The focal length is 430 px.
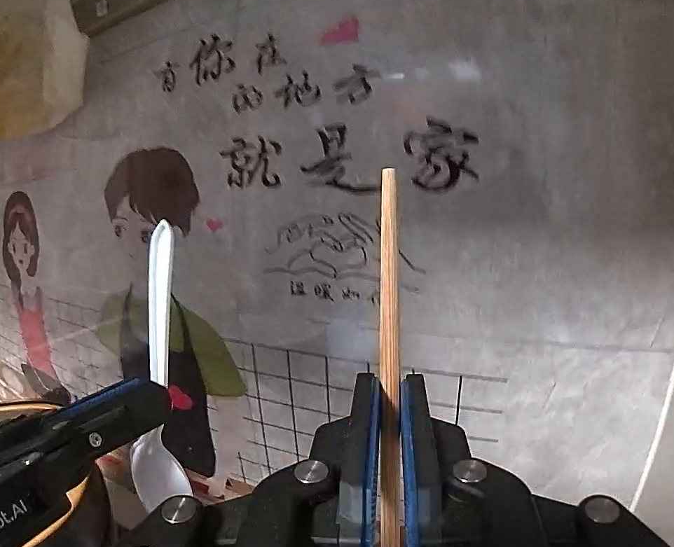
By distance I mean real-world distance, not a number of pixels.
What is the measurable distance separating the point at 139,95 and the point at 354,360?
14.94 inches

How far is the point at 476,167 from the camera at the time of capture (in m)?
0.305

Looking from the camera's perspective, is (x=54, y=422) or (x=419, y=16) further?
(x=419, y=16)

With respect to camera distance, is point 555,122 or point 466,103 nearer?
point 555,122

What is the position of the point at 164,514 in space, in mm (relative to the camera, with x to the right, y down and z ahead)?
(-33, 43, 66)

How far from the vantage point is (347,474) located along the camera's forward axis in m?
0.080

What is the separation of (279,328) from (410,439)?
0.326 m

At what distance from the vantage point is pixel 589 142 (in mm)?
265

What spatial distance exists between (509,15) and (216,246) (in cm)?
33.7

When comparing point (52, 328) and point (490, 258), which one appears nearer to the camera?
point (490, 258)

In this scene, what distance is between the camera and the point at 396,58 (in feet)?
1.023

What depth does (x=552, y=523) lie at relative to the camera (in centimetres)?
6.4

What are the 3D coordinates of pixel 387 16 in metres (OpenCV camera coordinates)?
(0.036, -0.210, 0.306)

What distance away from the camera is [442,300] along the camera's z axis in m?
0.337

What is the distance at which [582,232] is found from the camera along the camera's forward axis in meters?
0.281

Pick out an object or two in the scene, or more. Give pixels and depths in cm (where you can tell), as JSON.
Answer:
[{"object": "wooden chopstick", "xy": [388, 289]}, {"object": "cartoon sticker", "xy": [160, 182], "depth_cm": 43.8}]

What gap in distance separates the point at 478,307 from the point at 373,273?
0.299 ft

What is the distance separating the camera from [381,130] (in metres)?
0.330
